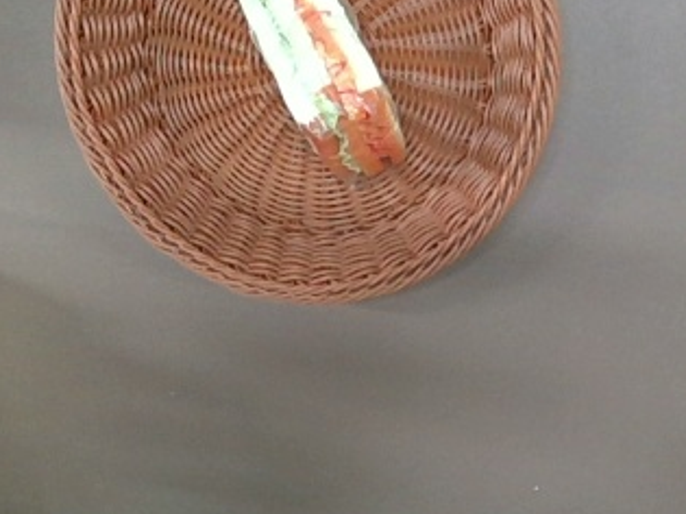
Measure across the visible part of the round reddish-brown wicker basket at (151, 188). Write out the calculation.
Actual size ≈ 29.1 cm
Edges: (55, 41), (558, 41)
Apparent size = 558 - 55 = 503 px
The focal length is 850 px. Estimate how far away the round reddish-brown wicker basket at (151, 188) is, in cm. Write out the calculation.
Distance = focal length × actual size / apparent size = 850 × 29.1 / 503 = 49.2 cm
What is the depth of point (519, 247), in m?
0.569
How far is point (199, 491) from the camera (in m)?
0.638
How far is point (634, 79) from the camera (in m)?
0.534
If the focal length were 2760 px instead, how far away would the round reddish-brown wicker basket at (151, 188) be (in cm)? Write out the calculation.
Distance = focal length × actual size / apparent size = 2760 × 29.1 / 503 = 159.7 cm
